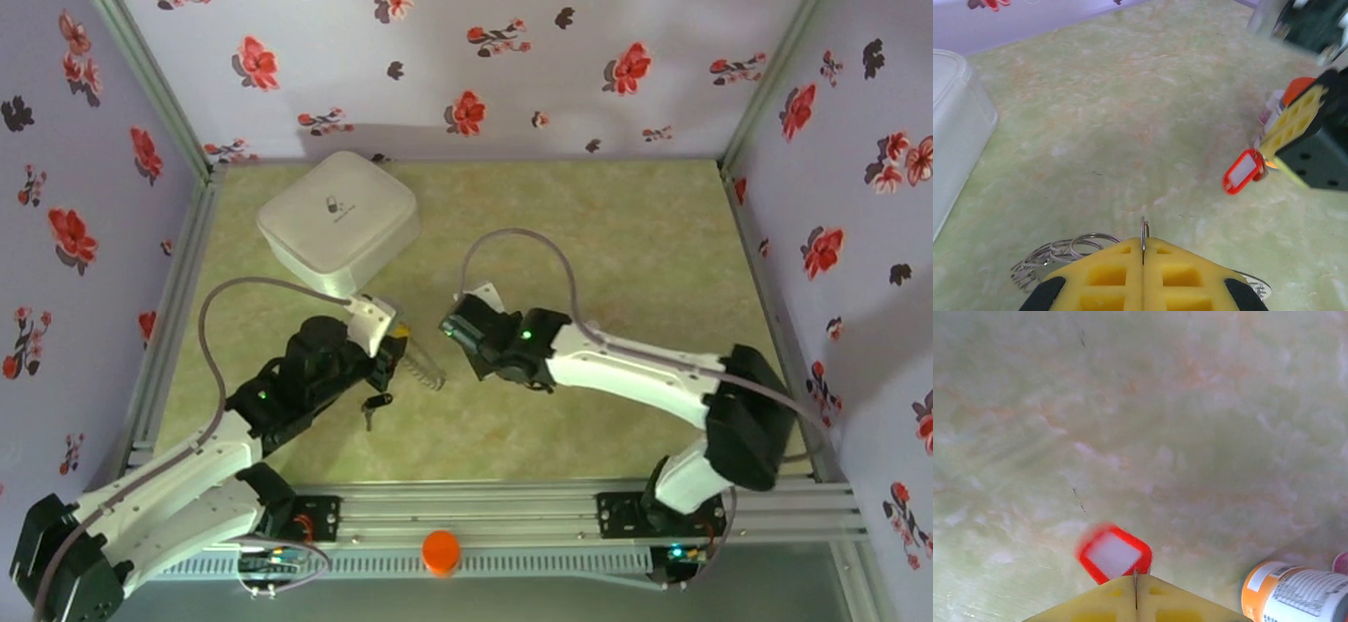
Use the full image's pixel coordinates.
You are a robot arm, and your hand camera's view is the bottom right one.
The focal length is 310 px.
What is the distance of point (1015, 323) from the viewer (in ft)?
0.718

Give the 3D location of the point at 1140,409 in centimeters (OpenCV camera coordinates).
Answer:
(0.0, -4.3, 22.8)

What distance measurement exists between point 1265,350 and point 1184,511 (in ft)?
0.503

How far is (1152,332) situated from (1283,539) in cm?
18.9

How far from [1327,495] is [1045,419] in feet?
0.749

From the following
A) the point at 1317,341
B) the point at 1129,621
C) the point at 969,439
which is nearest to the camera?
the point at 1129,621

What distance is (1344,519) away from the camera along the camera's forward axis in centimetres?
24.9

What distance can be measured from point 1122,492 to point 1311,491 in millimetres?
153

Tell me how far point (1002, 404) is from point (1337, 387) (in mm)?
273

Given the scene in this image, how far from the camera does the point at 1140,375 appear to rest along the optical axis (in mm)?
232

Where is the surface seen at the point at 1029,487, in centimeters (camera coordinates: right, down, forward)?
(-7.5, 1.4, 20.2)

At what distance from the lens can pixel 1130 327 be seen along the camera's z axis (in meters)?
0.237

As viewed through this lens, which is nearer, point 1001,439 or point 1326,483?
point 1001,439

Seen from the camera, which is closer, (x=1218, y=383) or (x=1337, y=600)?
(x=1337, y=600)

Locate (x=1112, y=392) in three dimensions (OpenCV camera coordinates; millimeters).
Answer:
(-21, -54, 226)

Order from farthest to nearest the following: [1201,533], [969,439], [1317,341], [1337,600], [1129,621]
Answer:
[1317,341] → [1201,533] → [969,439] → [1337,600] → [1129,621]

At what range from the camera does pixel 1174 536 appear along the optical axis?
0.714 feet

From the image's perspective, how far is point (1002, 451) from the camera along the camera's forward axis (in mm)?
203

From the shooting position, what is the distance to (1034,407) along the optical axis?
21.2 cm

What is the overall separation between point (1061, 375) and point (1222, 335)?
0.135 meters

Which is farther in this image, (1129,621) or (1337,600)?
(1337,600)

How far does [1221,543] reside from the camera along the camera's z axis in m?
0.224

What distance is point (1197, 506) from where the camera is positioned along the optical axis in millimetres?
225
